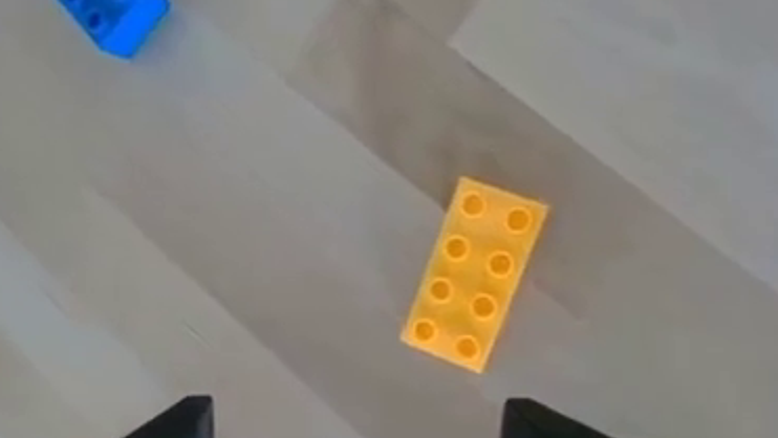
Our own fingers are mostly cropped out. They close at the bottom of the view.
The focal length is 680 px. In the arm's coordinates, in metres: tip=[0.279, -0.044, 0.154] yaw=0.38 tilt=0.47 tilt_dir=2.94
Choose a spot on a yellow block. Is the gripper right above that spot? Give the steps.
Yellow block: at (472, 275)
Going straight down, the gripper lands at: (494, 315)
Offset right in the image ≈ -0.008 m
Offset up in the image ≈ 0.014 m
Image right, in the arm's axes = (cos(yaw), sin(yaw)) = (cos(0.38), sin(0.38)) = (0.929, 0.371)
Image up, in the arm's axes = (-sin(yaw), cos(yaw)) = (-0.371, 0.929)
Move = offset right × image right + offset up × image up = -0.008 × (0.929, 0.371) + 0.014 × (-0.371, 0.929) = (-0.013, 0.010) m
New position = tip + move = (0.279, -0.044) + (-0.013, 0.010) = (0.266, -0.034) m
Distance to move = √((-0.013)² + 0.010²) = 0.016 m
Lined up (within 0.02 m)? 0.016 < 0.02, so yes
